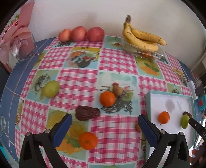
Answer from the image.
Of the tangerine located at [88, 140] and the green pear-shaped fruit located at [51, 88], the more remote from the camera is the green pear-shaped fruit.
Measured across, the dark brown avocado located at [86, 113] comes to 3.0 cm.
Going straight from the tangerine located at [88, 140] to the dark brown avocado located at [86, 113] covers 5.6 cm.
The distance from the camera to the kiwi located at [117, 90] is 18.4 cm.
